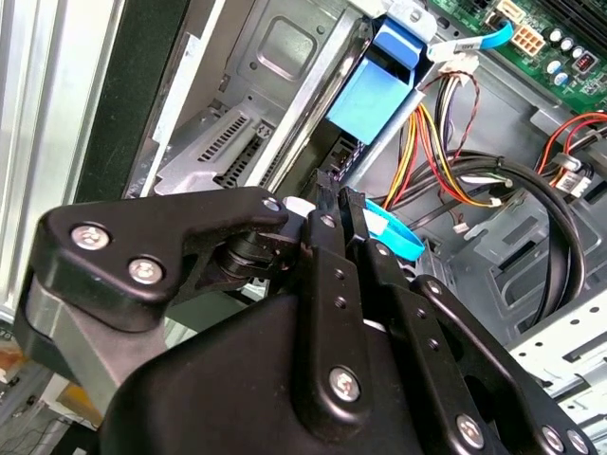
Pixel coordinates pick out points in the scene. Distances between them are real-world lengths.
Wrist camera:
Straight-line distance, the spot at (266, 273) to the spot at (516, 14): 23 centimeters.
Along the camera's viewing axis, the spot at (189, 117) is 24 centimeters out.
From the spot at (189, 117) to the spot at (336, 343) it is 20 centimeters.
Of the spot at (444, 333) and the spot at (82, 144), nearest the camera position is the spot at (444, 333).
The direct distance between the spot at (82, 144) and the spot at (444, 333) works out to 37 centimeters.
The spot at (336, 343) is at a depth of 7 centimeters.
